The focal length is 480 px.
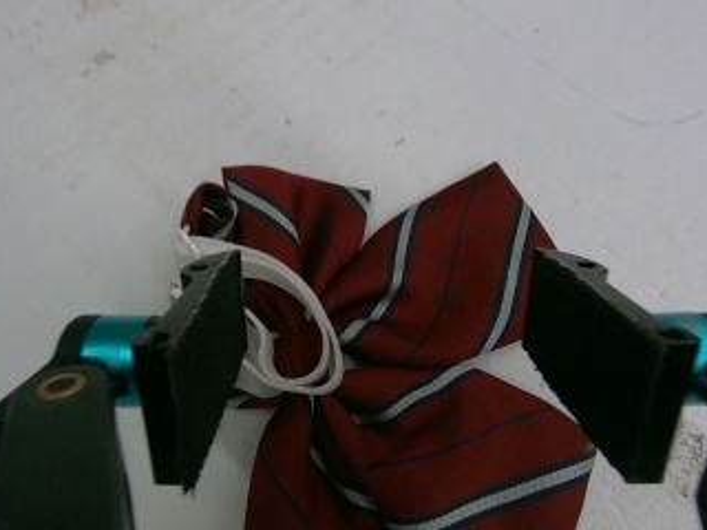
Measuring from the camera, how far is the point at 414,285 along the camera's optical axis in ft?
0.528

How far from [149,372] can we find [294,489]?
0.264 ft

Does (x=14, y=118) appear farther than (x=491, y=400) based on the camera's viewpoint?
Yes

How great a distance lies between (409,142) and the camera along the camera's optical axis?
0.617ft

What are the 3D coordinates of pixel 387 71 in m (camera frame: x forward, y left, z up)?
(0.200, -0.014, 0.080)

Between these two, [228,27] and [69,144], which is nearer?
[69,144]

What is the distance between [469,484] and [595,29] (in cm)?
20.0

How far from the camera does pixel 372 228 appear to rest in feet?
0.569

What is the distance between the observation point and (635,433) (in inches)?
2.91

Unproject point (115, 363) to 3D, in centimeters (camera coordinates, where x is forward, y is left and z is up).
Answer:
(7.1, 3.6, -1.5)

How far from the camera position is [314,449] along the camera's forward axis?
13.7cm

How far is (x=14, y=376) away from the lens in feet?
0.481

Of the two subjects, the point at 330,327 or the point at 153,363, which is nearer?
the point at 153,363

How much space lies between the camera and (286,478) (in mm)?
130

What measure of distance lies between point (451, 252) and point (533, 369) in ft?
0.153

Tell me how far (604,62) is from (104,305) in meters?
0.222

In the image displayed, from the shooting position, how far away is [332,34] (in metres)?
0.205

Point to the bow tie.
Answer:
(420, 332)
